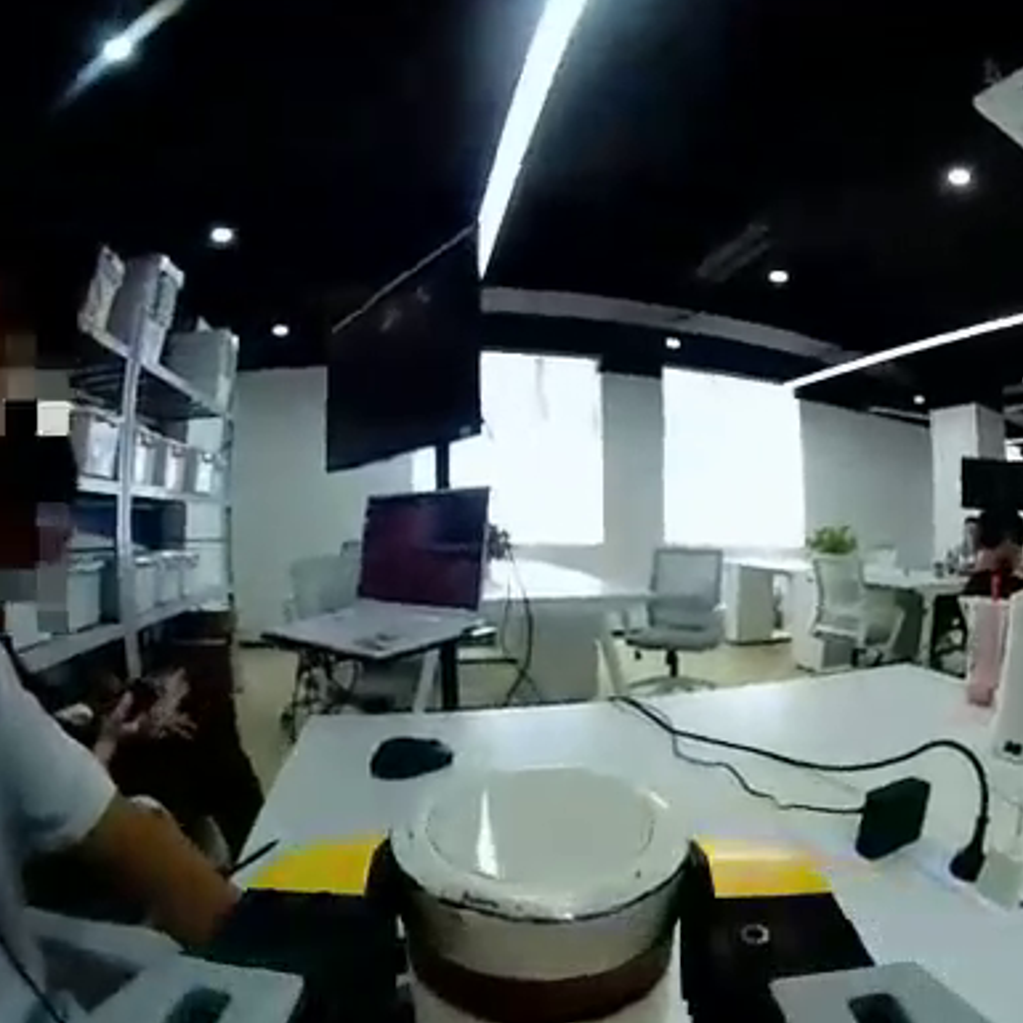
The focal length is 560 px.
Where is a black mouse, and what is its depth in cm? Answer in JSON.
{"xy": [405, 755], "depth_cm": 62.6}
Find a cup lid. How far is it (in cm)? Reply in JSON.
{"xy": [551, 843], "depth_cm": 9.6}
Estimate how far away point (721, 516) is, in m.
5.217
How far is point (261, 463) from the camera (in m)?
4.393
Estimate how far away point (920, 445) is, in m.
5.489
